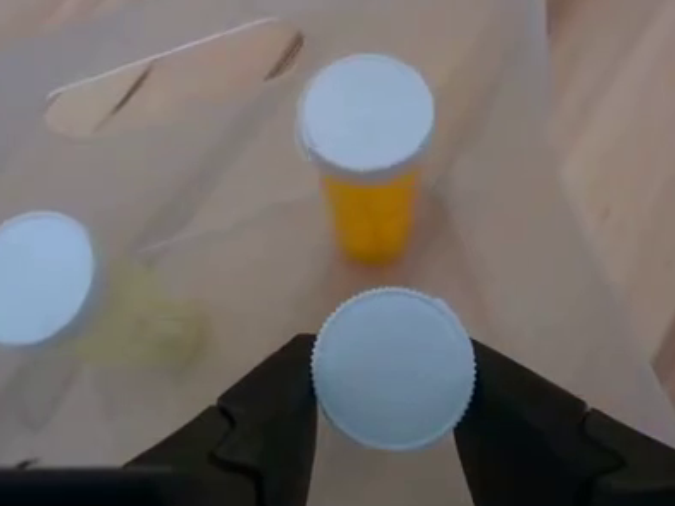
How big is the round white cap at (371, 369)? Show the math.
Physical size ~ 2.6 cm
Opposite edges: (312, 369), (475, 369)
Size in pixels = 475 - 312 = 163 px
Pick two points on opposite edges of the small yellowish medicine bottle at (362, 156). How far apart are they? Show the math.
Physical size ~ 2.3 cm
Opposite edges: (300, 144), (418, 167)
Size in pixels = sqrt((418 - 300)**2 + (167 - 144)**2) = 120 px
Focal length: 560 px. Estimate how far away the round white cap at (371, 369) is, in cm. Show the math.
Distance from the camera = focal length * physical size / size in pixels = 560 * 2.6 / 163 = 8.9 cm
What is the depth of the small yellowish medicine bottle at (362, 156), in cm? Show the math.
Distance from the camera = focal length * physical size / size in pixels = 560 * 2.3 / 120 = 10.7 cm
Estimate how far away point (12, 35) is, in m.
0.20
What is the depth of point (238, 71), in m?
0.18
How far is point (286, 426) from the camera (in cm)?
7.4
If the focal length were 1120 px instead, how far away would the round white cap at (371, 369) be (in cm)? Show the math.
Distance from the camera = focal length * physical size / size in pixels = 1120 * 2.6 / 163 = 17.9 cm
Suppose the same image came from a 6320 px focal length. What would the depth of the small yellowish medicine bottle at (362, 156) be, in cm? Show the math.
Distance from the camera = focal length * physical size / size in pixels = 6320 * 2.3 / 120 = 121.1 cm
